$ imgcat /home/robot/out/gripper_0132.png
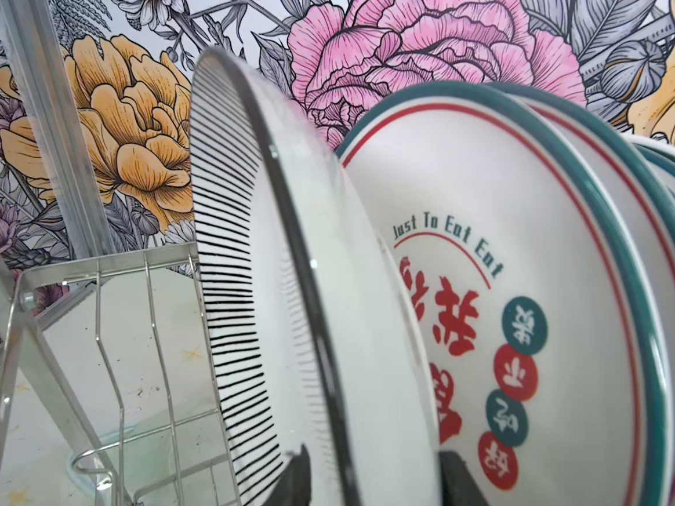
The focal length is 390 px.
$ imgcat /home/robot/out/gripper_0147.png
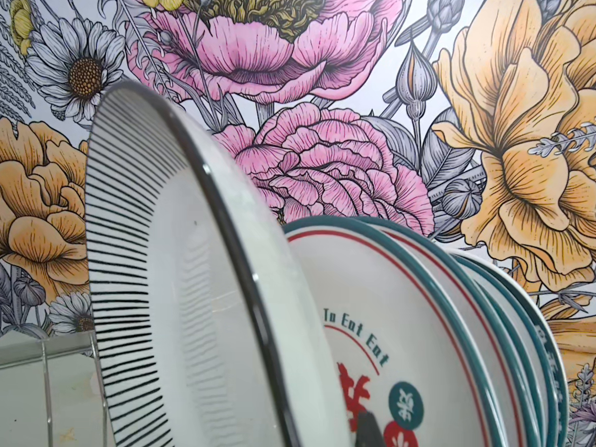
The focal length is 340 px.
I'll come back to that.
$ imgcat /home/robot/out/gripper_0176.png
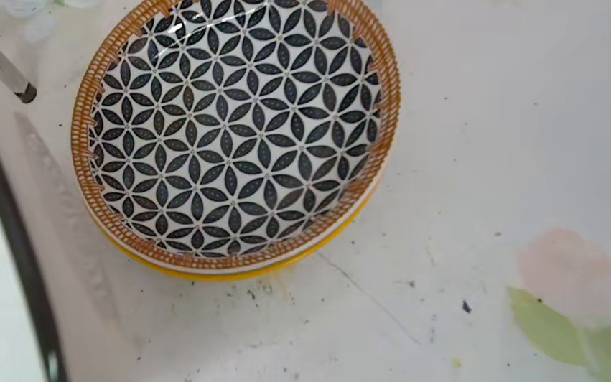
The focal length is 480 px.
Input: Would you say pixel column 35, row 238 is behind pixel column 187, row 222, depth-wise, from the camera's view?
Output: no
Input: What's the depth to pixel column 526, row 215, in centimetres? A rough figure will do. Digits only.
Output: 31
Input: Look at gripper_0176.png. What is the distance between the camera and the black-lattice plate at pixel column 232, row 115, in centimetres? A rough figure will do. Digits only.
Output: 33
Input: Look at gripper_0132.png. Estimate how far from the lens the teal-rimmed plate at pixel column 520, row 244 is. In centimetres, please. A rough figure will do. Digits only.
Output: 12
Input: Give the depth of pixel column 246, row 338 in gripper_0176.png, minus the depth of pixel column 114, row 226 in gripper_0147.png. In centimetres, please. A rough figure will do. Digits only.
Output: 11
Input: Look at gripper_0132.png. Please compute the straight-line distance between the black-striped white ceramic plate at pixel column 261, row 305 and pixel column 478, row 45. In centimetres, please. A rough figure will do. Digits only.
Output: 32
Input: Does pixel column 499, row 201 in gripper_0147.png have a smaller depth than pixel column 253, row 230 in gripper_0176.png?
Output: no
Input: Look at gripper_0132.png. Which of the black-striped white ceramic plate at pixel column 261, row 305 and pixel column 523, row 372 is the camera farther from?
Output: black-striped white ceramic plate at pixel column 261, row 305
